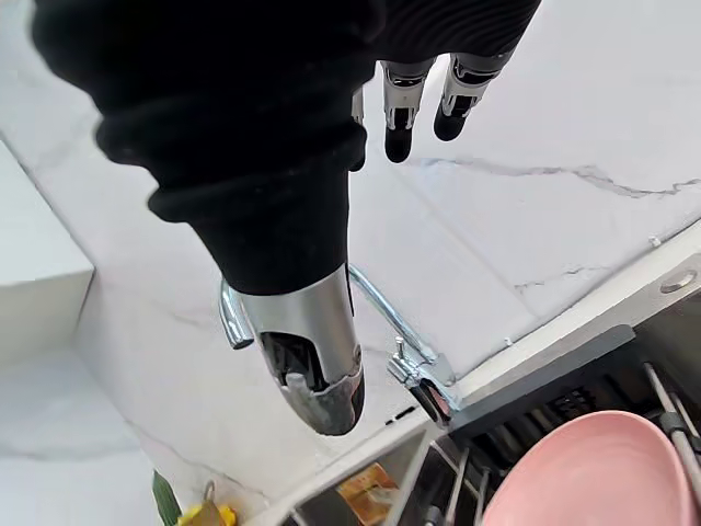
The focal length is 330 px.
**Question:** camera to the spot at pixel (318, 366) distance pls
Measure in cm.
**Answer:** 6.5 cm.

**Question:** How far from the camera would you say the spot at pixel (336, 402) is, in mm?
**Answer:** 74 mm.

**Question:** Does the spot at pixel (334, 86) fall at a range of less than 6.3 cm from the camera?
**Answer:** Yes.

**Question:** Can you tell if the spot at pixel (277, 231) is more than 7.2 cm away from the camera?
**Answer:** No.

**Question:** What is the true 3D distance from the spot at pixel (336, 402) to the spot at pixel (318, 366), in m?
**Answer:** 0.014 m.

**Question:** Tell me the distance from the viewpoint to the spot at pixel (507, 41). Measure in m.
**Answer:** 0.074 m.

